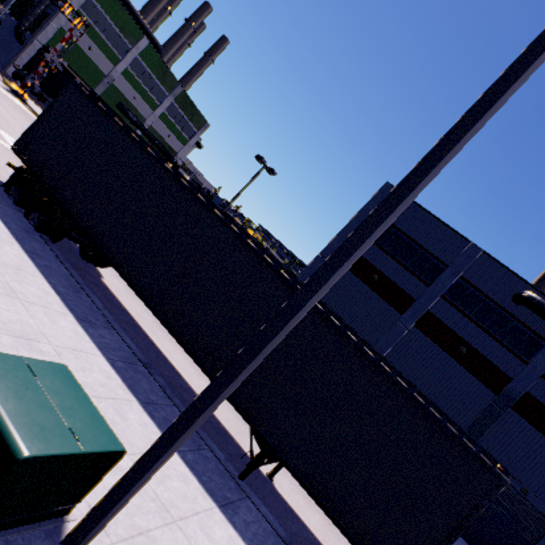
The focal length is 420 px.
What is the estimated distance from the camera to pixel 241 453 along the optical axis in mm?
10239

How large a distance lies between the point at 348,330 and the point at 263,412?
2.40 m

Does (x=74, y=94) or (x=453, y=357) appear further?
(x=453, y=357)

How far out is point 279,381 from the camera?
8.47 meters

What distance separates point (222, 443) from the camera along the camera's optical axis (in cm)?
990

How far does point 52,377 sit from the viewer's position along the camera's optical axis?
4.69 m

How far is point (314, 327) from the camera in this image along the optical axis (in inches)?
340

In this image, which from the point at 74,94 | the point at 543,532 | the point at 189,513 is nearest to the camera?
the point at 189,513

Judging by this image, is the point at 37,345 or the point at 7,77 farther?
the point at 7,77

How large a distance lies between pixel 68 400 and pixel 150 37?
65.8 meters

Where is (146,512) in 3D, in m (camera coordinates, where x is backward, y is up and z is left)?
(-5.46, -3.23, 1.67)

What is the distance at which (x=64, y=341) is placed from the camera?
799 cm

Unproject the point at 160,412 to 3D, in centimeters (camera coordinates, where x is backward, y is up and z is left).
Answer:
(-834, -281, 218)

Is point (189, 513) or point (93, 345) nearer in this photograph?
point (189, 513)

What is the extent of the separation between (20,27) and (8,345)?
57082 millimetres

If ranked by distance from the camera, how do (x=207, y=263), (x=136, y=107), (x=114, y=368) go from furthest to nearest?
(x=136, y=107) > (x=207, y=263) > (x=114, y=368)

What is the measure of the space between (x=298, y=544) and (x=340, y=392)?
349 cm

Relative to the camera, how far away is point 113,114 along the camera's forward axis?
509 inches

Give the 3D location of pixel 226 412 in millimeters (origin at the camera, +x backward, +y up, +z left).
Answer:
(-12046, -4113, 1291)

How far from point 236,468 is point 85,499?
4863 mm

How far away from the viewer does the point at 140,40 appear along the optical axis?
59.4m

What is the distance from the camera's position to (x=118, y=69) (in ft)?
196

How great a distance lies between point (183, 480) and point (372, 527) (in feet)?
11.2
